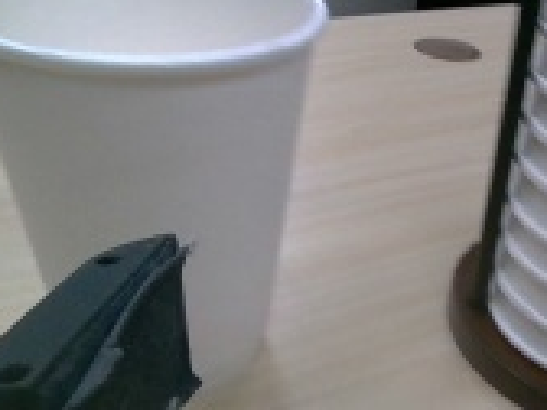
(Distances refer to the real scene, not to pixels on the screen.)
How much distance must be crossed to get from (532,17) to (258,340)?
4.93 inches

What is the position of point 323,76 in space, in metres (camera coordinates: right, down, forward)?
(0.033, -0.079, 0.440)

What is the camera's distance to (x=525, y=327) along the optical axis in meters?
0.21

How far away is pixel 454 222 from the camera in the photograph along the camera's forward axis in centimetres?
30.0

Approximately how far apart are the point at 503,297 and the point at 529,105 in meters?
0.06

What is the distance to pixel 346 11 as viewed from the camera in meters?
1.87

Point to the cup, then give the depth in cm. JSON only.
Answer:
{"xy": [135, 131], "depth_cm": 16.0}

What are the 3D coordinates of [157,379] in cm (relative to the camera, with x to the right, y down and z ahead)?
(-1.4, 2.2, 9.3)

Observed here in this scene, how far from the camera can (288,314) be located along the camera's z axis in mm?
247

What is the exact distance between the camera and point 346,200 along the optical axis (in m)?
0.31

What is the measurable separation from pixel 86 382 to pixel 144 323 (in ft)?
0.05

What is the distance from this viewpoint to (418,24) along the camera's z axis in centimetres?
54.5

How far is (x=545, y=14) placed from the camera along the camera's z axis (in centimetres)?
18.3

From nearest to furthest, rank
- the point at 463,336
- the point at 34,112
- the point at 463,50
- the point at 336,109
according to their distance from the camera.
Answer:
the point at 34,112
the point at 463,336
the point at 336,109
the point at 463,50

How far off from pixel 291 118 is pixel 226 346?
72 mm

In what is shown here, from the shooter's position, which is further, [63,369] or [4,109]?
[4,109]

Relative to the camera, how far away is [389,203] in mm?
313

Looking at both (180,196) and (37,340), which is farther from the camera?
(180,196)
